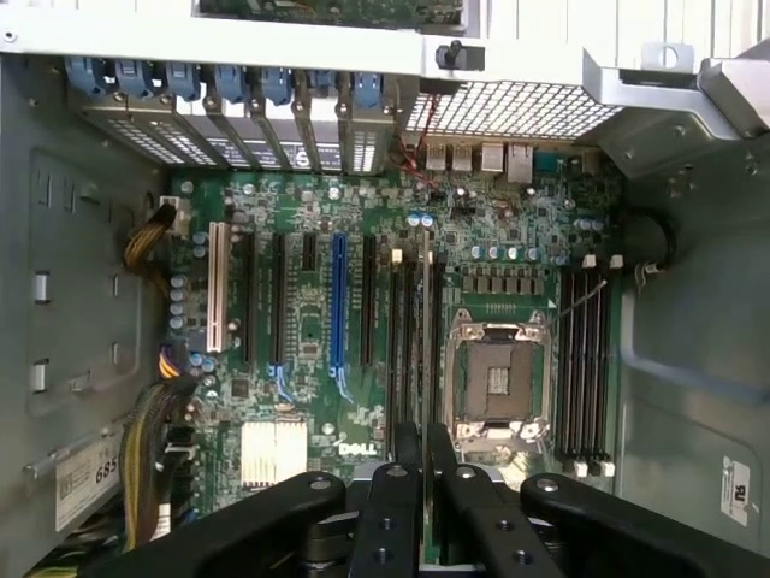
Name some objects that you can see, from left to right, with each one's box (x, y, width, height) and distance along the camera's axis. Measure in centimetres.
- bundled power cable: [120, 376, 76, 176]; 24.4 cm
- bundled power cable: [123, 204, 54, 92]; 25.6 cm
- green motherboard: [167, 153, 455, 361]; 33.2 cm
- white expansion slot: [207, 223, 24, 130]; 31.1 cm
- black RAM slot: [241, 234, 18, 130]; 31.8 cm
- black RAM slot: [271, 234, 15, 132]; 32.1 cm
- black RAM slot: [302, 234, 16, 38]; 32.2 cm
- blue expansion slot: [330, 234, 24, 169]; 32.6 cm
- black RAM slot: [361, 235, 16, 132]; 32.4 cm
- black RAM slot: [385, 264, 18, 191]; 32.9 cm
- black RAM slot: [398, 263, 18, 158]; 33.3 cm
- black RAM slot: [428, 258, 18, 165]; 33.2 cm
- black RAM slot: [556, 271, 19, 189]; 34.4 cm
- black RAM slot: [565, 273, 16, 185]; 34.3 cm
- black RAM slot: [571, 272, 17, 181]; 34.3 cm
- black RAM slot: [581, 273, 21, 183]; 34.4 cm
- black RAM slot: [594, 283, 17, 171]; 34.4 cm

